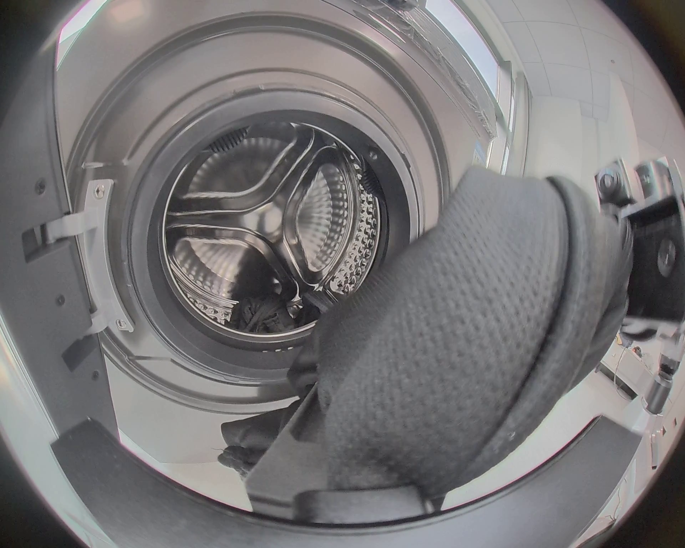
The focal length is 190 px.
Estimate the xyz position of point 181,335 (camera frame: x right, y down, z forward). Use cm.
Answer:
(-15.6, 6.0, 13.9)

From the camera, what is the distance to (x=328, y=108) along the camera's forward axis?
0.120 meters

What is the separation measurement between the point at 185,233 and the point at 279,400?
15.28 inches

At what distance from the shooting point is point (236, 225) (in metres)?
0.371

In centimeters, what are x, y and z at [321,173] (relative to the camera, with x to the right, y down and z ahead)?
(-5.3, -25.7, 43.6)

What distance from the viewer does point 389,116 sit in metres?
0.150

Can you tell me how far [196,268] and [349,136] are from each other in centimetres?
42.4

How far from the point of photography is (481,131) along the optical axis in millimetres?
214

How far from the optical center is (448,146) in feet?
0.639

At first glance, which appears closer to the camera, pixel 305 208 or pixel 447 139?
pixel 447 139

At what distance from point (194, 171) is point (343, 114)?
14.15 inches

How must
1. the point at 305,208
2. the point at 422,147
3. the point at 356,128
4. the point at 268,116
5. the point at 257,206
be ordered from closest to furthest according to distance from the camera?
the point at 268,116 < the point at 356,128 < the point at 422,147 < the point at 257,206 < the point at 305,208

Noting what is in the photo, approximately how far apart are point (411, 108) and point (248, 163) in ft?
1.093

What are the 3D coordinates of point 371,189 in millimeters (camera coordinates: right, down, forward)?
(40, -116, 240)

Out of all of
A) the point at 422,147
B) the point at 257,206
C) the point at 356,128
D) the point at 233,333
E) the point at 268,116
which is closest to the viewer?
the point at 268,116

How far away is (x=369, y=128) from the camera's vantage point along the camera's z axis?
0.143m

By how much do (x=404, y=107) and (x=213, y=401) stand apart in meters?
0.416

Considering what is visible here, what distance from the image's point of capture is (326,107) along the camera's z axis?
0.119 metres

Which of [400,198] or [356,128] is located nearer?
[356,128]

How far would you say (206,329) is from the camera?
0.644ft

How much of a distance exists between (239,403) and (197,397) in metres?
0.058

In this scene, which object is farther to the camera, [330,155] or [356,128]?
[330,155]

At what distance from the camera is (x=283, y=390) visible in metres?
0.234
